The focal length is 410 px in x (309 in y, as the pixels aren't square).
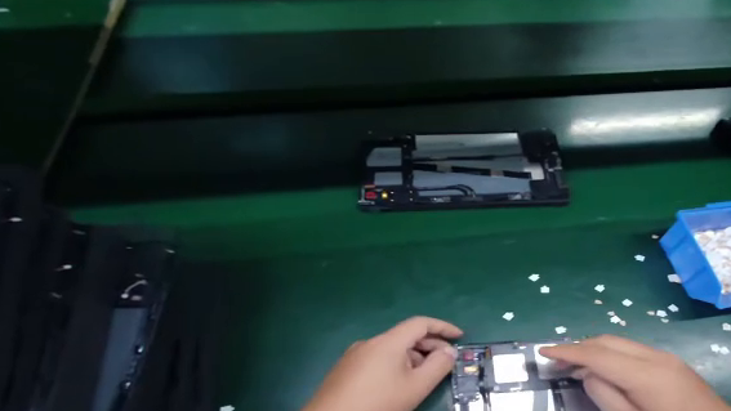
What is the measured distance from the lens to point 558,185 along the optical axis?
477mm

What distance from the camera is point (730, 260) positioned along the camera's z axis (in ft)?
1.146

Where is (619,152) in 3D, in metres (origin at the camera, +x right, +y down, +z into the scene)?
(0.322, -0.104, 0.514)

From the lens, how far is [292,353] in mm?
389

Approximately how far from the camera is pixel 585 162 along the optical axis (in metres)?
0.511

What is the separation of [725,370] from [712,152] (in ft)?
1.250

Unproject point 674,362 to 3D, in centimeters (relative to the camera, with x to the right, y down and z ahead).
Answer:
(19.4, 12.6, 20.1)

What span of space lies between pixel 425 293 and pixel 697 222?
0.311 metres

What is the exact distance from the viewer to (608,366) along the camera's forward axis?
0.696ft

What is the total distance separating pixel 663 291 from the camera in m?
0.352

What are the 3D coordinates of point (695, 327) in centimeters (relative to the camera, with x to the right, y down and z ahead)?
(31.9, 14.6, 31.4)

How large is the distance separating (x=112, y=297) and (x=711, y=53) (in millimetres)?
1028

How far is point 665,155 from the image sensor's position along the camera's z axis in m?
0.493

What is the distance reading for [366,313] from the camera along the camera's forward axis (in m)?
0.402

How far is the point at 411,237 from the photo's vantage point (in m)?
0.464
